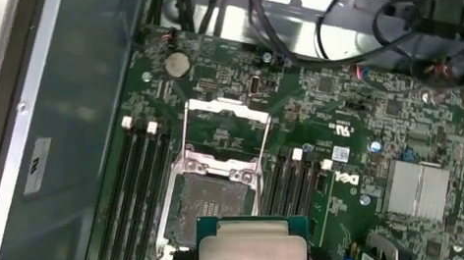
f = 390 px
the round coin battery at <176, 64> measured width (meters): 0.021
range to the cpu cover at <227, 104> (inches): 12.5
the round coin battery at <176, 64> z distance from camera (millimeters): 318
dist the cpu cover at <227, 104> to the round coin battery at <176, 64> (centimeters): 5.3
